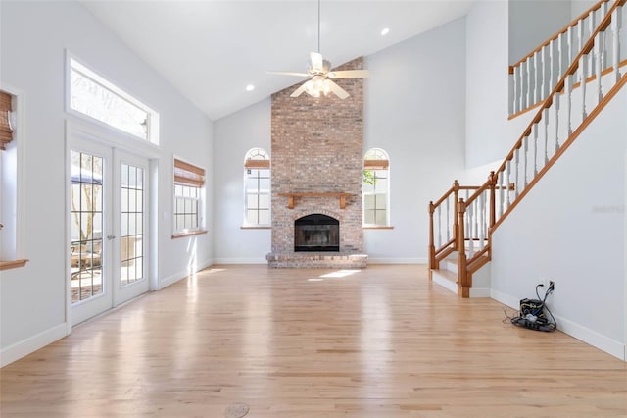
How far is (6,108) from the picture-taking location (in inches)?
99.1

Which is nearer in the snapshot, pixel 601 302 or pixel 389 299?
pixel 601 302

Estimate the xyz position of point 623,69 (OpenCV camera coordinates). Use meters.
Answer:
(3.50, -1.57, 3.61)

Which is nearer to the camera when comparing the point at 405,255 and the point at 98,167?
the point at 98,167

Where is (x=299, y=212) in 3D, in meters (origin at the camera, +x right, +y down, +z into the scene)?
(-0.33, 0.08, 7.52)

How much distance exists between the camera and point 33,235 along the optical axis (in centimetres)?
272

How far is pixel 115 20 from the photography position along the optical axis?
3607mm

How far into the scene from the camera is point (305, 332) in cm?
316

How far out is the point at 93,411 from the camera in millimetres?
1917

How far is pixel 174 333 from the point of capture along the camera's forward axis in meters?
3.17

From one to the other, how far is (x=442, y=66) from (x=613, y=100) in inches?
218

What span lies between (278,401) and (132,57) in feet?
14.5

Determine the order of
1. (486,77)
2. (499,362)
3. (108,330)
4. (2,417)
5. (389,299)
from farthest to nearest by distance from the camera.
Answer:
(486,77), (389,299), (108,330), (499,362), (2,417)

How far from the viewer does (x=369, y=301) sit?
4.27 metres

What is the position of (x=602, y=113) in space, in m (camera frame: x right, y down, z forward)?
(2.44, -0.81, 2.71)

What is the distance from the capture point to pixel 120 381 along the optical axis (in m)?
2.26

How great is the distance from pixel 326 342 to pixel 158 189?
359 centimetres

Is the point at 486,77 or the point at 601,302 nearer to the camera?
the point at 601,302

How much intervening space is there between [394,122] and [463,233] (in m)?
3.94

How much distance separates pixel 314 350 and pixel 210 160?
5.70 m

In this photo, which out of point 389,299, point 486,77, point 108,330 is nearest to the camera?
point 108,330

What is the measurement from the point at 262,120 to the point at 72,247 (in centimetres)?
506

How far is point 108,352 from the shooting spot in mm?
2717
